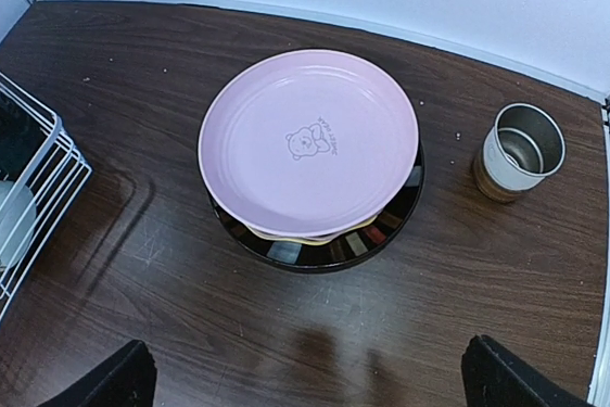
What depth would a depth sensor at the camera report for the light pink plate @ (309,139)?
The camera is 13.6 in from the light pink plate @ (309,139).
From the jaws, how far left or right is the beige-brown cup?
9.2 in to the right or so.
How much reach is still needed along the approach axis to get level with the beige-brown cup?
About 10.8 in.
The gripper tips — how far from the dark brown plate @ (309,251)?
Around 9.3 in to the dark brown plate @ (309,251).
